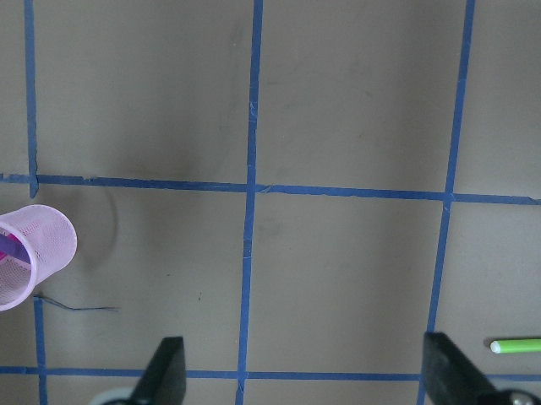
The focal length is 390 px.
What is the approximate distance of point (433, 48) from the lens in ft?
1.464

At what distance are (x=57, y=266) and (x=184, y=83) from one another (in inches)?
9.57

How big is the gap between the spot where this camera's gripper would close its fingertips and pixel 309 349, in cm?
36.6

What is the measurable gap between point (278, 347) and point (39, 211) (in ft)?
1.054

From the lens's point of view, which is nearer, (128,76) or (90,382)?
(128,76)

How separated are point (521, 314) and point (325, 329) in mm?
258

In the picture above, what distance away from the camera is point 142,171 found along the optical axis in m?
0.452

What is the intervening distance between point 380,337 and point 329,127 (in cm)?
27.4

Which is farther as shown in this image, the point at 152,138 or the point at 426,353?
the point at 152,138

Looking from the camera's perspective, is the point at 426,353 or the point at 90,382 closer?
the point at 426,353

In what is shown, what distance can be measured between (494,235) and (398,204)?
13.0 cm

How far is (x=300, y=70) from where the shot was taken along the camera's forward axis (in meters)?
0.443

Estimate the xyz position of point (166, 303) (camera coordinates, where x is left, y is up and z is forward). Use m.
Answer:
(0.129, -0.123, 0.480)

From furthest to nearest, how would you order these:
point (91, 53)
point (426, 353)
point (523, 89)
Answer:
point (523, 89) → point (91, 53) → point (426, 353)

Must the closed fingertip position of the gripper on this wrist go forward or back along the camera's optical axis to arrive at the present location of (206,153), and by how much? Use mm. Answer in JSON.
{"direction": "forward", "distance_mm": 292}

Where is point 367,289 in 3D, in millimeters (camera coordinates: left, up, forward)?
(-119, -109, 491)

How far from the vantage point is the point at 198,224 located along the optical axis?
0.466 m

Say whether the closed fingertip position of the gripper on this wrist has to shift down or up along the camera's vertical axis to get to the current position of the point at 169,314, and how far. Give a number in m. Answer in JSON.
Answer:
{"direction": "down", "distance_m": 0.080}

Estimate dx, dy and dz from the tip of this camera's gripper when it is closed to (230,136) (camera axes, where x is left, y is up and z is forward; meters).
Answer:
(0.060, 0.134, 0.290)

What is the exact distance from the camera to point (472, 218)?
0.482 meters

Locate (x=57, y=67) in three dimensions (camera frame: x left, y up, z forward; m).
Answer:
(0.235, 0.148, 0.428)

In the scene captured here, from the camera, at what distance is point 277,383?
505mm

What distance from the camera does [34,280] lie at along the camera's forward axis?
371mm

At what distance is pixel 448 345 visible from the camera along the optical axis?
13.2 cm

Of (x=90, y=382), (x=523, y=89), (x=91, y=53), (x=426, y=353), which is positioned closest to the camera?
(x=426, y=353)

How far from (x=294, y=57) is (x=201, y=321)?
1.093 feet

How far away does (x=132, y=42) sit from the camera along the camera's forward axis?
428 mm
